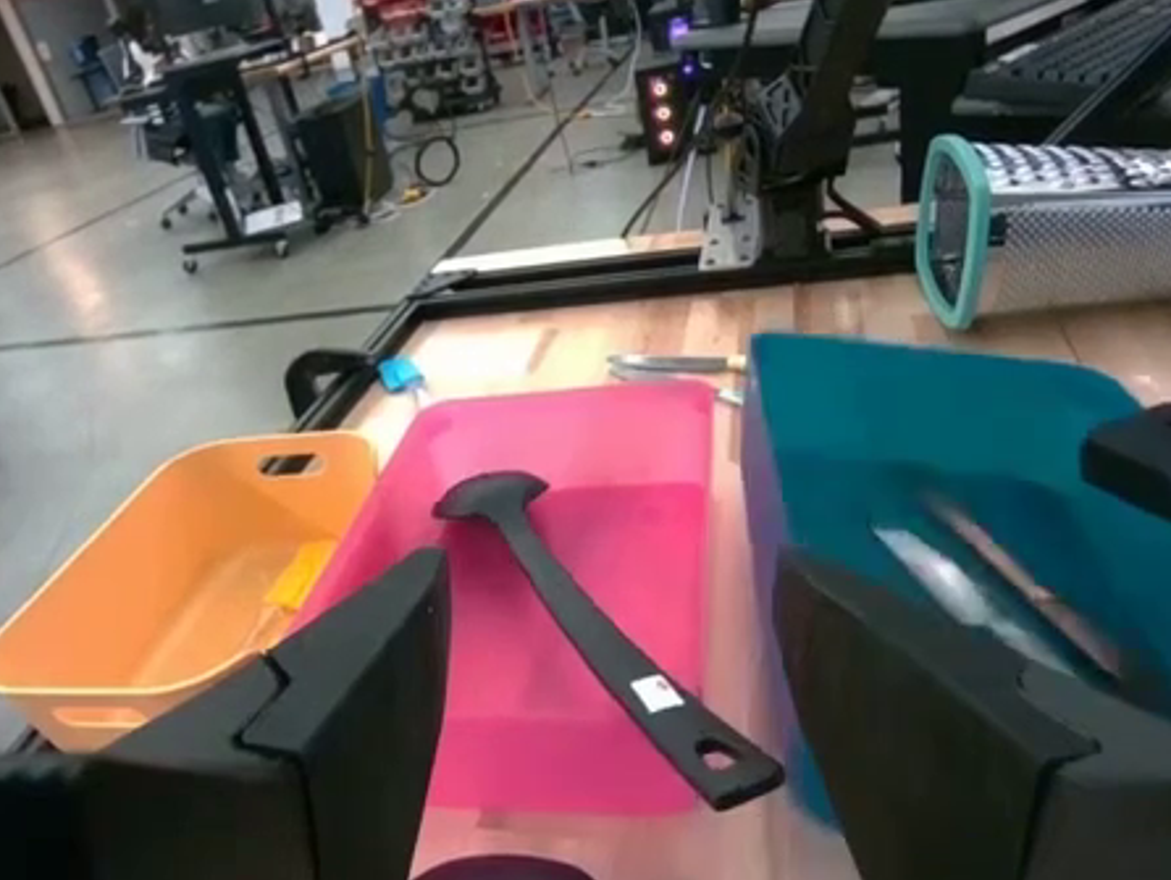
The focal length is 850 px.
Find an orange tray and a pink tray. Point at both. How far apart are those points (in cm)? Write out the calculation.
Orange tray: at (177, 600), depth ≈ 50.0 cm
Pink tray: at (594, 492), depth ≈ 52.3 cm
Difference in the image plane ≈ 25.6 cm
Depth difference = 52.3 - 50.0 = 2.3 cm
Total distance = sqrt(difference in the image plane^2 + depth difference^2) = sqrt(25.6^2 + 2.3^2) = 25.7 cm
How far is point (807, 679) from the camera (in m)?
0.10
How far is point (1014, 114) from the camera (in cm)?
87.2
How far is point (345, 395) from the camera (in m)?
0.74
